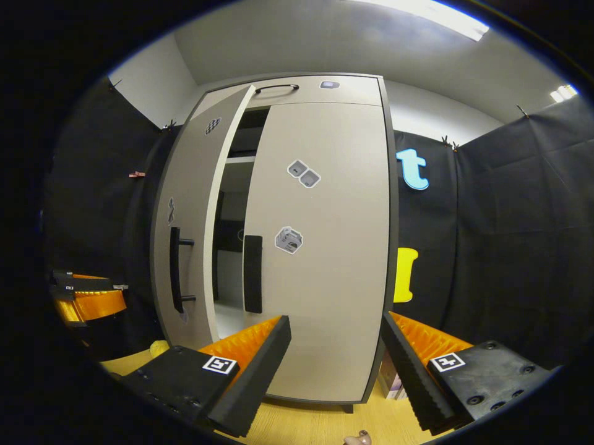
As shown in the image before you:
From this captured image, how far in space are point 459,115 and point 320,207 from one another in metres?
2.127

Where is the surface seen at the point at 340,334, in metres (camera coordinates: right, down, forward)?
(0.062, 0.207, 0.270)

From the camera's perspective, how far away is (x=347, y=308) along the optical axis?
0.275 m

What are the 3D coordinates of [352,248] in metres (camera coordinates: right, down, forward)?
(0.083, 0.044, 0.288)

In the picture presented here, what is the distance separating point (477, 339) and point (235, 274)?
1.164 metres

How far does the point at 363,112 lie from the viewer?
1.074 ft

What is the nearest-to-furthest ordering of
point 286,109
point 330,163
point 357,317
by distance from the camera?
1. point 357,317
2. point 330,163
3. point 286,109

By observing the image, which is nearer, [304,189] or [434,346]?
[434,346]

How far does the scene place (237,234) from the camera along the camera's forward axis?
0.649m

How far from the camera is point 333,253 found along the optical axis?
29.2 centimetres

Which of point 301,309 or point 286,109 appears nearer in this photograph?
point 301,309

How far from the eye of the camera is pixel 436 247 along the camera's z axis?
82.6cm

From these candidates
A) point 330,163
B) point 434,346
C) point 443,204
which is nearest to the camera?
point 434,346

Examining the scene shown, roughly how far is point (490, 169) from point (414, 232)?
1.971ft

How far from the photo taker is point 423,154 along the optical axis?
35.98 inches

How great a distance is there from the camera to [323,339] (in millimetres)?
273

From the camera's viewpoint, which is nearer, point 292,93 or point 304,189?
point 304,189

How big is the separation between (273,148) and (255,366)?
35.6 centimetres

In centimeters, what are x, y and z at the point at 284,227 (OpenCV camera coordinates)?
(-1.9, 0.9, 31.0)

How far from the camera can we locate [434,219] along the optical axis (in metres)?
0.851

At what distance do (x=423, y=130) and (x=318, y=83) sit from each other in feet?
3.910

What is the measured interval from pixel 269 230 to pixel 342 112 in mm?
298

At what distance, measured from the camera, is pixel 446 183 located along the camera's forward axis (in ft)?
2.845
